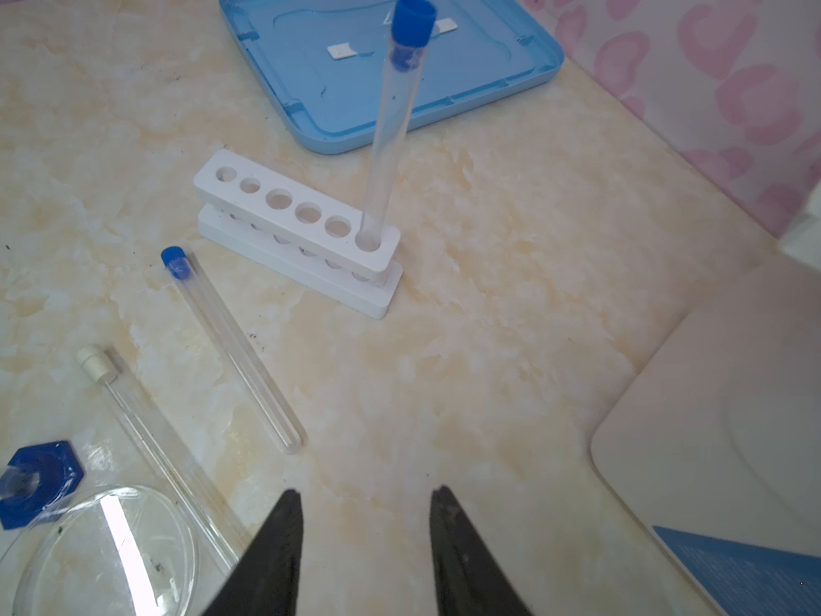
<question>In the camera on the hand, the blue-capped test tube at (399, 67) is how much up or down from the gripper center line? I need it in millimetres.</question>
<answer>The TCP, moving up or down in the tool frame to center on the blue-capped test tube at (399, 67), needs to go 106 mm up.</answer>
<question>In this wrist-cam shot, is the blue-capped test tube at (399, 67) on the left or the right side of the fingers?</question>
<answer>To reach the blue-capped test tube at (399, 67), the hand has to go right.</answer>
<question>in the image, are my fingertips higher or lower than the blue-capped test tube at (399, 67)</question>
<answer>The fingertips are lower in the image.</answer>
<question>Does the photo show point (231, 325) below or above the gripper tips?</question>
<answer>In the photo, point (231, 325) is above the gripper tips.</answer>
